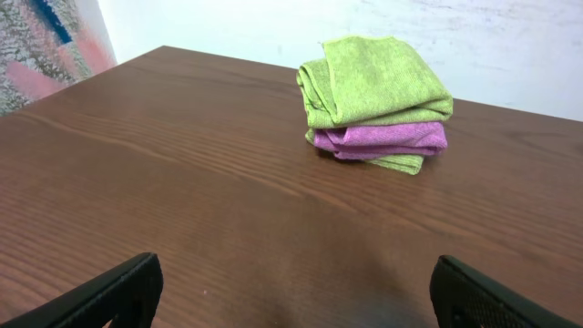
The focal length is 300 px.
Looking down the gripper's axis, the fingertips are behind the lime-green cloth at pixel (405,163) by 25 centimeters.
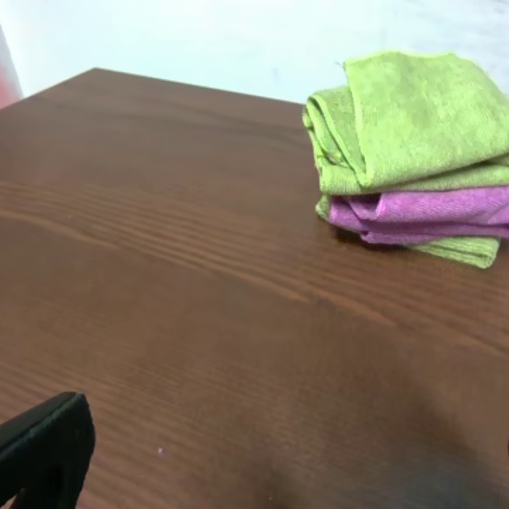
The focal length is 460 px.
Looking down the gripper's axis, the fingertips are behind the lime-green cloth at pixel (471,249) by 26 centimeters.
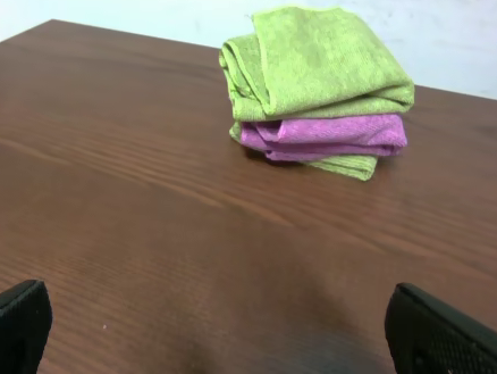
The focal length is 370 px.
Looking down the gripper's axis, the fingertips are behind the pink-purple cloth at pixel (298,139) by 23 centimeters.
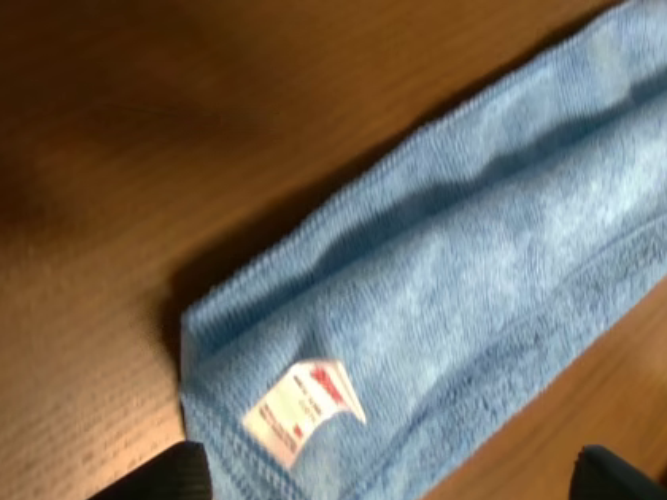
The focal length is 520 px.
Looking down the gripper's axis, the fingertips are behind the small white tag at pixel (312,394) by 5 centimeters.
